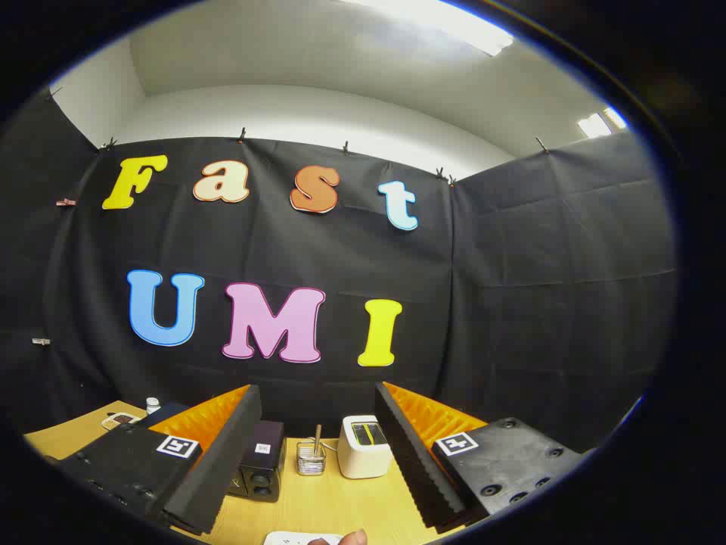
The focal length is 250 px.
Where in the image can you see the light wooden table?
[314, 499]

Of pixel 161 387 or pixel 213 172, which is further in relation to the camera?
pixel 213 172

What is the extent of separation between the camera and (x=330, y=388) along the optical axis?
2.735 feet

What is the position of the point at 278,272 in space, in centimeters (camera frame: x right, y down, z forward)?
(-30.0, -0.3, 85.2)

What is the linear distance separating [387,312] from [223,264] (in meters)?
0.664

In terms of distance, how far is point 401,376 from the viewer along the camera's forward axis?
95.7 cm

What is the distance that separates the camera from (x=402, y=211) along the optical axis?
1127mm

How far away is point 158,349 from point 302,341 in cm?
54.9

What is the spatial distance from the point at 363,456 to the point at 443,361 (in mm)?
739

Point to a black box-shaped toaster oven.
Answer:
(264, 464)

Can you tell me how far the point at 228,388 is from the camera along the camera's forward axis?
69.5 centimetres

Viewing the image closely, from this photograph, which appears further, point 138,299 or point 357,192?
point 357,192

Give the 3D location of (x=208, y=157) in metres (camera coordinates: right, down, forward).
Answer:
(-0.650, -0.600, 0.827)

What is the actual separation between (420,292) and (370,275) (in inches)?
9.79

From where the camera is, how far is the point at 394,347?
3.175ft

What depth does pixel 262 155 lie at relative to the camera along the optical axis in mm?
926

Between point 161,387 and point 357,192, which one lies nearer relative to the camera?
point 161,387

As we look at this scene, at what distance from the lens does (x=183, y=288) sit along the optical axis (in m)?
0.706

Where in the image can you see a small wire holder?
(311,459)

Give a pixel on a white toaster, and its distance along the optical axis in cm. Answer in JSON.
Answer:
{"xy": [364, 446], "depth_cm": 43.6}

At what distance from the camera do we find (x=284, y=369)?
30.99 inches
